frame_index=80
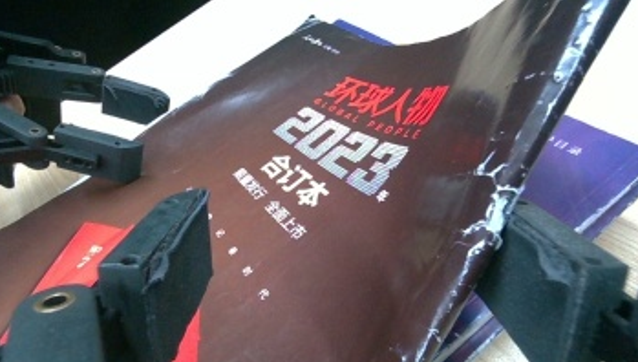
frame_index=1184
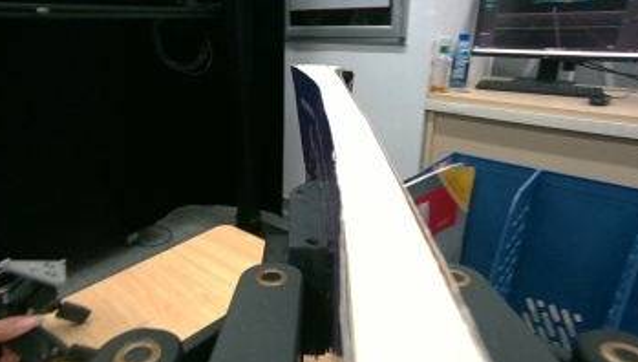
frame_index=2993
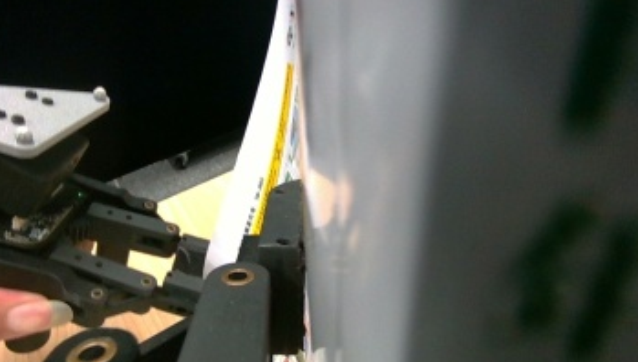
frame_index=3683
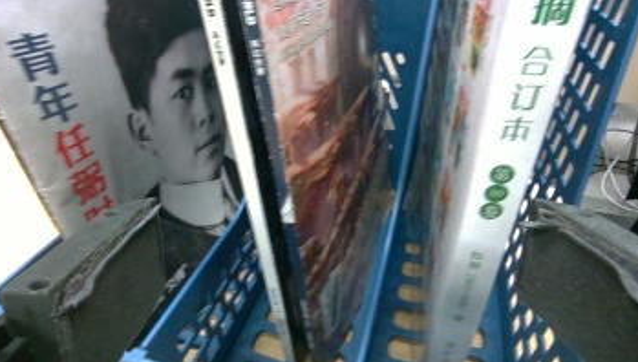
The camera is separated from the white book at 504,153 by 12 centimeters.
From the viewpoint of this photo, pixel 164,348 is 16 centimeters away.
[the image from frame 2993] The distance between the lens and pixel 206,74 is 131 centimeters.
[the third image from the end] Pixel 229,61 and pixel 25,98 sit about 74 centimeters from each other.
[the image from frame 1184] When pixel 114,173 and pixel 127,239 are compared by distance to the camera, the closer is pixel 114,173.
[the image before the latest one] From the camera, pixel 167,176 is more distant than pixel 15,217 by 133 centimeters.
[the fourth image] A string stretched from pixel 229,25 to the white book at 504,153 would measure 10 centimeters.
